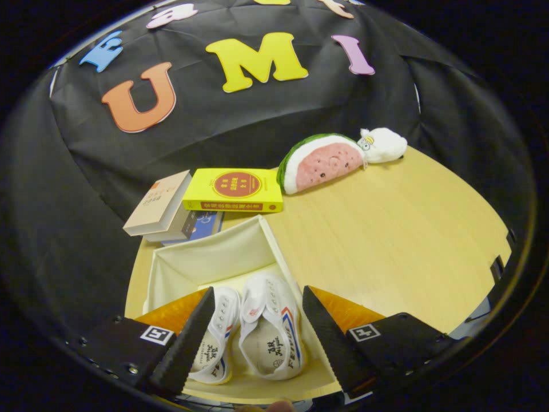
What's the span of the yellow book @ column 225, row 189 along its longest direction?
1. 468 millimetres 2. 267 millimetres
2
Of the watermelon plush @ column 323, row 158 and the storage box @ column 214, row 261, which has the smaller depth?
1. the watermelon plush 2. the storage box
2
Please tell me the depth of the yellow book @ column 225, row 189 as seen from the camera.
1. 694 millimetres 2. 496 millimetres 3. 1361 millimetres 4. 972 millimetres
2
